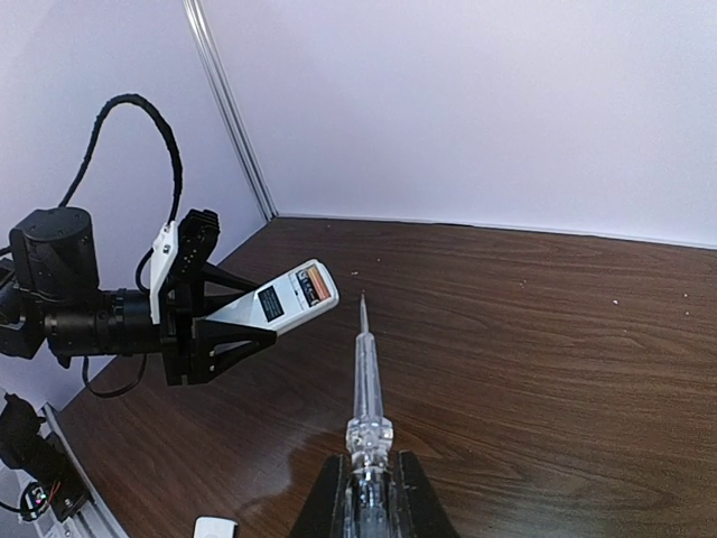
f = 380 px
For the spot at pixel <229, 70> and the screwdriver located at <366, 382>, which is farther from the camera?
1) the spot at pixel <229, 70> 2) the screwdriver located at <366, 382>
1)
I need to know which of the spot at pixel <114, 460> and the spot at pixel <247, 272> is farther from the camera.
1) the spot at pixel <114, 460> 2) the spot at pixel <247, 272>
2)
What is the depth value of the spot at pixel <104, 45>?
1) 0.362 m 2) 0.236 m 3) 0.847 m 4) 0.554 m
4)
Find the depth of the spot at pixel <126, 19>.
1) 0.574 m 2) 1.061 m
1)
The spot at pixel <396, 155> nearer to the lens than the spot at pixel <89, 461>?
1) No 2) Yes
1)
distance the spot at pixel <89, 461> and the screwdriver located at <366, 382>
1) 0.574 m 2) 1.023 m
1)
